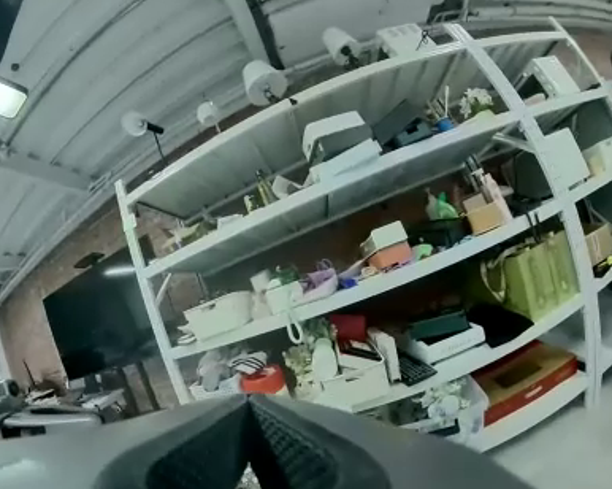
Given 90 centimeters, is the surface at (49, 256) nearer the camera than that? Nope.
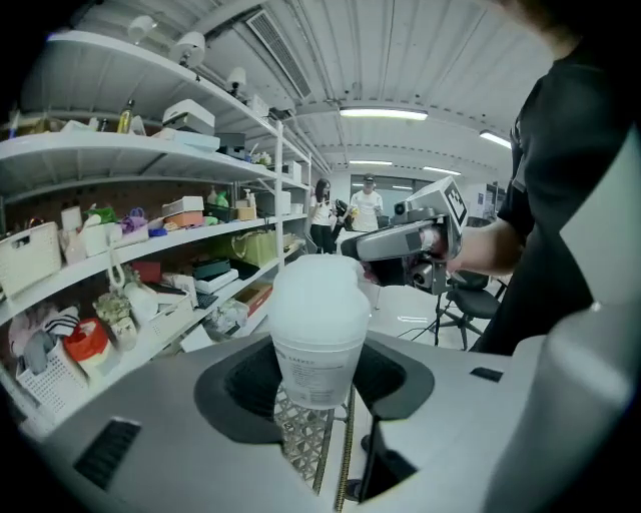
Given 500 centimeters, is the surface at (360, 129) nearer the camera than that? Yep.
